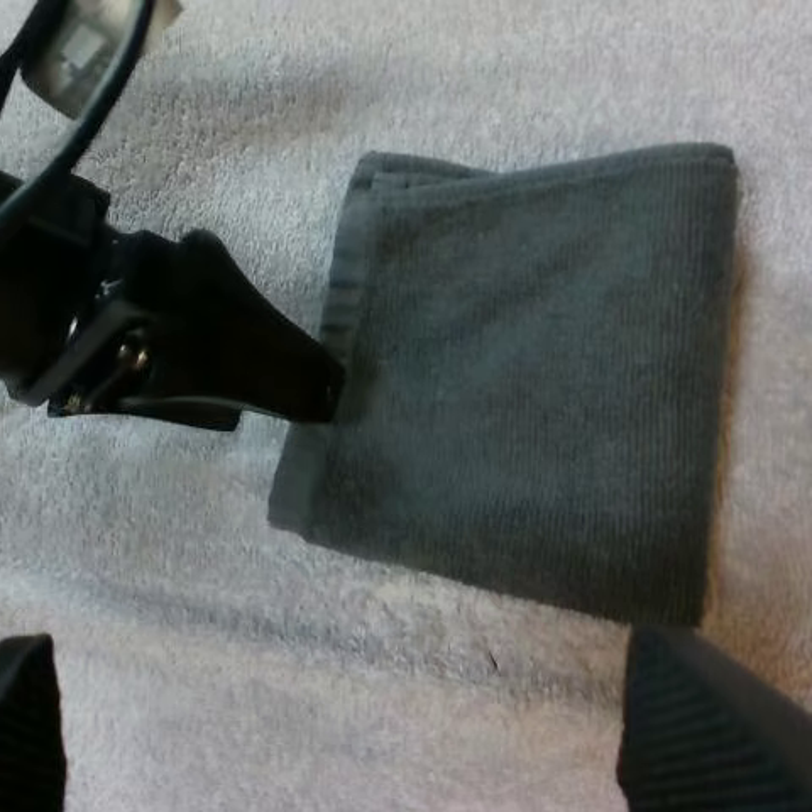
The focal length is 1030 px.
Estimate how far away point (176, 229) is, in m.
0.399
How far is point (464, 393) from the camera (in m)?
0.346
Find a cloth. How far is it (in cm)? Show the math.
Position in the image: (528, 322)
Opposite edges: (484, 586), (520, 174)
Size in the image = √((520 − 484)² + (586 − 174)²) = 414 px
Real size ≈ 14.1 cm
Depth = focal length × real size / size in the image = 1030 × 14.1 / 414 = 35.1 cm
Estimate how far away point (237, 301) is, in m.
0.294
